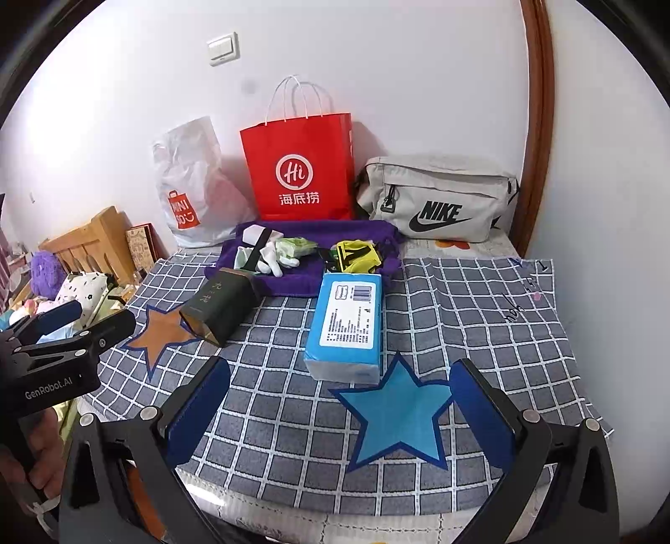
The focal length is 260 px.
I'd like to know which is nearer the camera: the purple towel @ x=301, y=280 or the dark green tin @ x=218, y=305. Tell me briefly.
Looks like the dark green tin.
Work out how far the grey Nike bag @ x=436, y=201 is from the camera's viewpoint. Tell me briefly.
Its depth is about 501 mm.
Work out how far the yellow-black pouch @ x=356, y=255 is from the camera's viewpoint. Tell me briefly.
Close to 477 mm.
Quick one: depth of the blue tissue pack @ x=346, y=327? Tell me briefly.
Somewhere near 320 mm.
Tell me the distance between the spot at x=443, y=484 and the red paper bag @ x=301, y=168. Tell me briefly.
599 mm or so.
